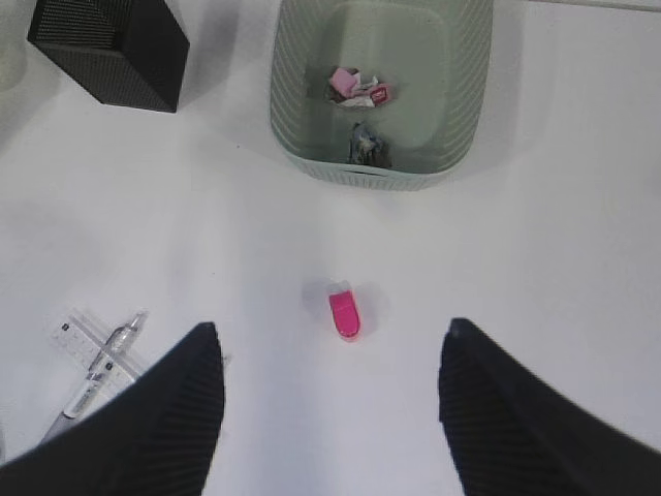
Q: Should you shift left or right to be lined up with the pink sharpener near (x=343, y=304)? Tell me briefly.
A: From what I can see, right.
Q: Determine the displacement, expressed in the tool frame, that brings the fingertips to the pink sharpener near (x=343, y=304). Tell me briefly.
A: You'd move 16 mm right, 145 mm down and 235 mm forward.
